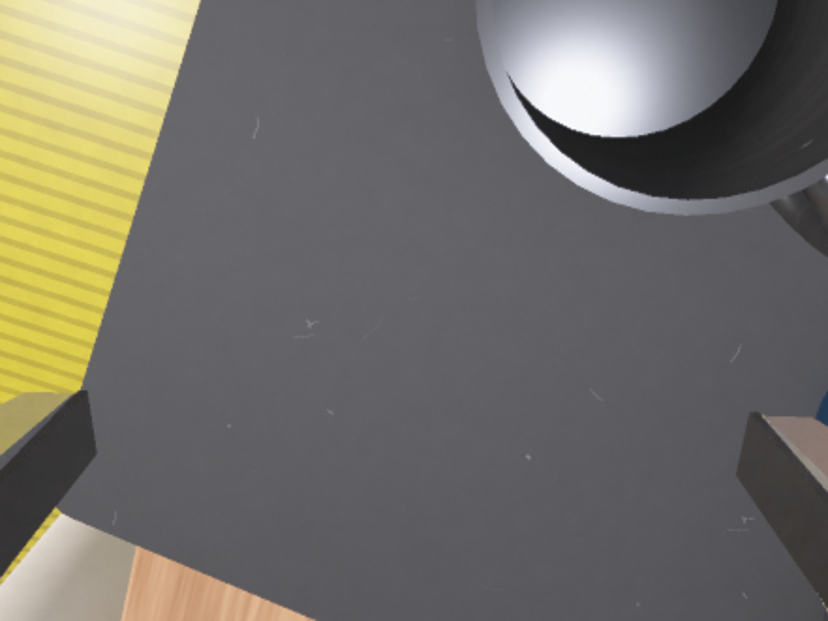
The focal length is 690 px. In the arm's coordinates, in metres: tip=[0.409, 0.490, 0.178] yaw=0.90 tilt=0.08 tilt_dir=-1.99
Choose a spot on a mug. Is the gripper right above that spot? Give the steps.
Mug: at (727, 6)
Where the gripper would land: (453, 196)
Gap right in the image ≈ 0.071 m
Gap up in the image ≈ 0.057 m
Image right, in the arm's axes = (cos(yaw), sin(yaw)) = (cos(0.90), sin(0.90)) = (0.622, 0.783)
Image up, in the arm's axes = (-sin(yaw), cos(yaw)) = (-0.783, 0.622)
Move = gap right × image right + gap up × image up = 0.071 × (0.622, 0.783) + 0.057 × (-0.783, 0.622) = (0.000, 0.091) m
Target = tip + move = (0.409, 0.490) + (0.000, 0.091) = (0.409, 0.581) m
Distance to move = √(0.000² + 0.091²) = 0.091 m
Lined up (within 0.02 m)? 0.091 ≥ 0.02, so no
